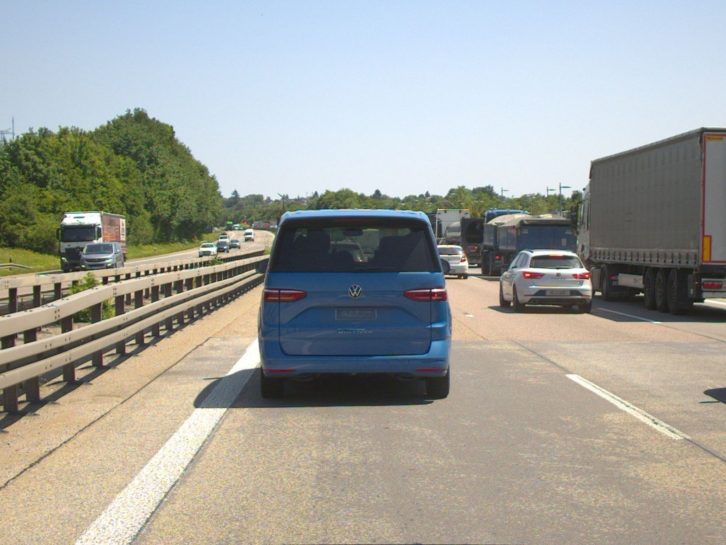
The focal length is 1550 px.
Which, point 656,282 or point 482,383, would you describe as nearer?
point 482,383

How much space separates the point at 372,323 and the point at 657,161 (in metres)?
24.5

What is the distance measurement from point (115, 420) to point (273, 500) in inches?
191

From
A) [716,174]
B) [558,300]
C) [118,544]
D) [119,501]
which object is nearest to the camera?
[118,544]

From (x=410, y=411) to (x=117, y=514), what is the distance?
5800mm

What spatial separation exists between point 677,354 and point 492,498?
12.7 m

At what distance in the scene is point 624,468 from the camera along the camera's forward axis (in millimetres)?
10648

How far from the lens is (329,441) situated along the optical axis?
1226cm

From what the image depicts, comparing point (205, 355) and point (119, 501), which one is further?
point (205, 355)

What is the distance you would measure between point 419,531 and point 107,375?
10.5m

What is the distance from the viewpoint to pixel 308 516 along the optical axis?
28.7 feet

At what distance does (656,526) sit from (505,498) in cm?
111

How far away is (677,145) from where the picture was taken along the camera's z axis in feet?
116

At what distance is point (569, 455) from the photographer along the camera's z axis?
11194 mm

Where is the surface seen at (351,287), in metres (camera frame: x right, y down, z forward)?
(-0.11, 0.14, 14.38)

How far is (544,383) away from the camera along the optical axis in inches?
673

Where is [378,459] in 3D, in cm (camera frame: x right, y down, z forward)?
(11, 132, 1104)

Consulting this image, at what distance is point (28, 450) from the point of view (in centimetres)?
1185

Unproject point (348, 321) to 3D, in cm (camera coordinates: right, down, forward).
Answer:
(-13, 45, 1448)

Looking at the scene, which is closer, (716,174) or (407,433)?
(407,433)

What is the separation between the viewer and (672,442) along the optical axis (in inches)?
472

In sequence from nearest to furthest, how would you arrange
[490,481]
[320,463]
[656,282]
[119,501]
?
[119,501] → [490,481] → [320,463] → [656,282]

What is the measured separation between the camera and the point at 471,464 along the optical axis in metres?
10.8
